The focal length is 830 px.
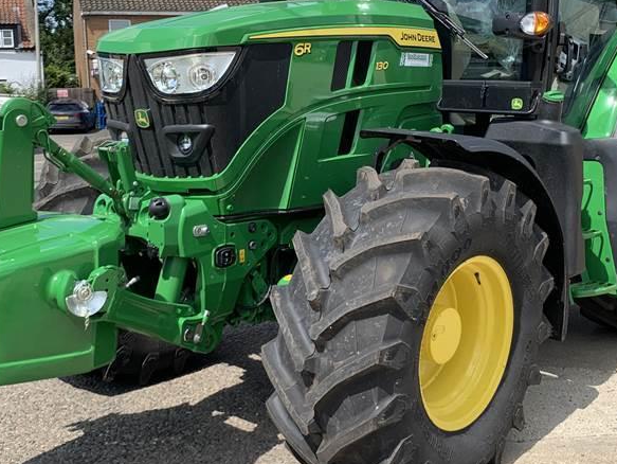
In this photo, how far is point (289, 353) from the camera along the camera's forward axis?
2.72 m

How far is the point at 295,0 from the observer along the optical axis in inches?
146

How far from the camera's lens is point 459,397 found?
310 centimetres

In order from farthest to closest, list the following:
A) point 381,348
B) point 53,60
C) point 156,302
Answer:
1. point 53,60
2. point 156,302
3. point 381,348

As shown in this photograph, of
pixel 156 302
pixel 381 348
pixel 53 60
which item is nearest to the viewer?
pixel 381 348

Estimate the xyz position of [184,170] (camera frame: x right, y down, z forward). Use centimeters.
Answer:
(-47, -24, 323)

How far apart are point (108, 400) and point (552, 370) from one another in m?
2.18

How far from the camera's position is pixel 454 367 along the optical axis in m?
3.18

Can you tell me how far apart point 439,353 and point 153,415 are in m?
1.47

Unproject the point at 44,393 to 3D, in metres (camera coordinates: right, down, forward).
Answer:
(-1.25, 0.76, 4.16)

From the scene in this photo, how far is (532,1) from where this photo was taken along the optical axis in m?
3.60

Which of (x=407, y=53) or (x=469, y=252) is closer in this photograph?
(x=469, y=252)

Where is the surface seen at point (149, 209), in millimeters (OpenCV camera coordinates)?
(-598, -90, 3210)

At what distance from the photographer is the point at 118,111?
347cm

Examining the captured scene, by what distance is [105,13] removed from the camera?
40.6 meters

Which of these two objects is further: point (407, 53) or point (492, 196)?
point (407, 53)

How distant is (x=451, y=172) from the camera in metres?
2.93

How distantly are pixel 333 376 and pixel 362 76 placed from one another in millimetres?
1358

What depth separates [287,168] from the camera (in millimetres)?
3320

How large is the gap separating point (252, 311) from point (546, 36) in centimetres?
179

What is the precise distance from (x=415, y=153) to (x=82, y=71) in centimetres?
4370

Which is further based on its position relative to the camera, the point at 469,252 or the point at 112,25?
the point at 112,25

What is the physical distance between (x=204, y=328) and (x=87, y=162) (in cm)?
149
